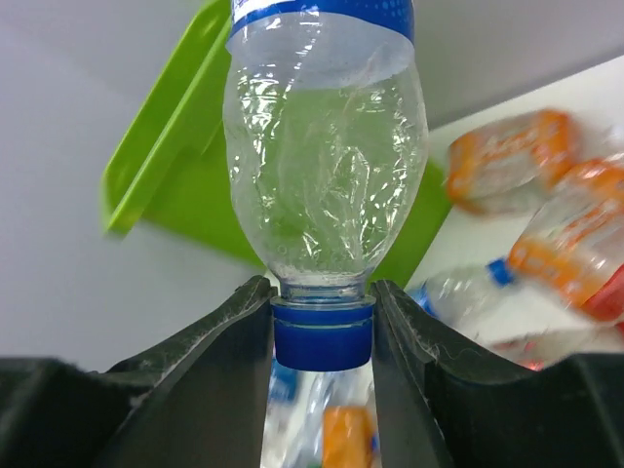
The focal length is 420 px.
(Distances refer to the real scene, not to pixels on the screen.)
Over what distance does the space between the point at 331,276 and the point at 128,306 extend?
755 millimetres

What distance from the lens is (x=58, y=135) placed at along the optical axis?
755 millimetres

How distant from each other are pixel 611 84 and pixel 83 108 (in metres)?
0.833

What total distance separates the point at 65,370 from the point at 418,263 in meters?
0.584

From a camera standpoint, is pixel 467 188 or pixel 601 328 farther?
pixel 467 188

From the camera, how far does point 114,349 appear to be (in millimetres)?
755

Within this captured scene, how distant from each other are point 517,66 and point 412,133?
21.11 inches

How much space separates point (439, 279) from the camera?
49.5cm

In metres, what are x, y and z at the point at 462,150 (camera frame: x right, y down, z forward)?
(0.189, -0.104, 0.519)

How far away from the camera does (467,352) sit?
80 mm

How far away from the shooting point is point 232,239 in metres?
0.452

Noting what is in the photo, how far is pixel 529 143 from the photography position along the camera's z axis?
0.451 metres

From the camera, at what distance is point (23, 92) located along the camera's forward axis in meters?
0.732

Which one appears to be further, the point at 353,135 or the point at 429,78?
the point at 429,78

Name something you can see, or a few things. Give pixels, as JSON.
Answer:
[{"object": "clear bottle", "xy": [325, 175]}]

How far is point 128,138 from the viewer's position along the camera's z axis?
614 mm

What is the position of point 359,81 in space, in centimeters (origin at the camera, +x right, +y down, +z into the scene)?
(1.3, -4.1, 11.2)

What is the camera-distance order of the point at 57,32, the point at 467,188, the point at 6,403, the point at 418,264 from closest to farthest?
1. the point at 6,403
2. the point at 467,188
3. the point at 418,264
4. the point at 57,32
